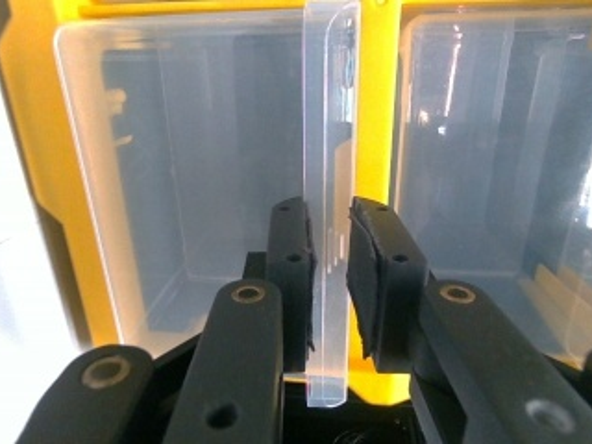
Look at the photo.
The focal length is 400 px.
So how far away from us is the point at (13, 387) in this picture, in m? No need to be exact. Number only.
0.13
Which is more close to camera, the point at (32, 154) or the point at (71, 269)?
point at (32, 154)
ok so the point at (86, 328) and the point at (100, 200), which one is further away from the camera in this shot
point at (86, 328)
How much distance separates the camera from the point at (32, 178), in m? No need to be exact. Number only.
0.13
